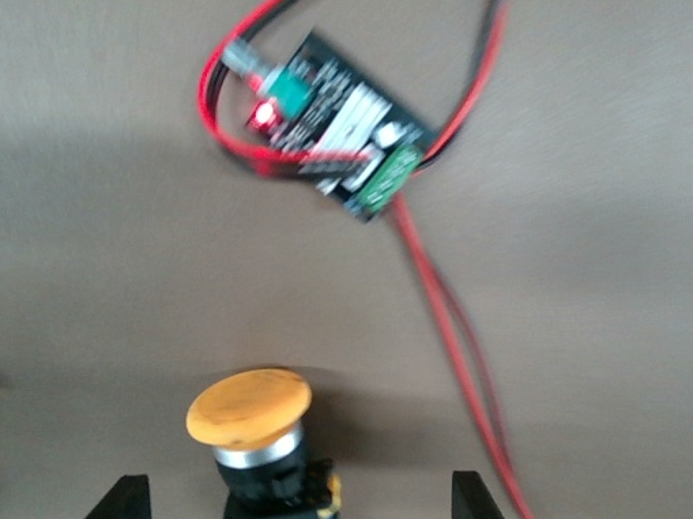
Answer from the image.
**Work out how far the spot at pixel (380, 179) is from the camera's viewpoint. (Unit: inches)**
Close to 6.2 in.

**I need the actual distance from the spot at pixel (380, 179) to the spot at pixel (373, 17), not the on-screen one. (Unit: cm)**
4.8 cm or so.

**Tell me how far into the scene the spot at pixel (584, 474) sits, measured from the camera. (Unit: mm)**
Roughly 190 mm from the viewpoint.

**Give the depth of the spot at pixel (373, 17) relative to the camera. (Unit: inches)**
About 6.3 in.

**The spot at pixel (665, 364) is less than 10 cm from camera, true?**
No.

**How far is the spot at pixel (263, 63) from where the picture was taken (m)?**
Looks like 0.156 m.

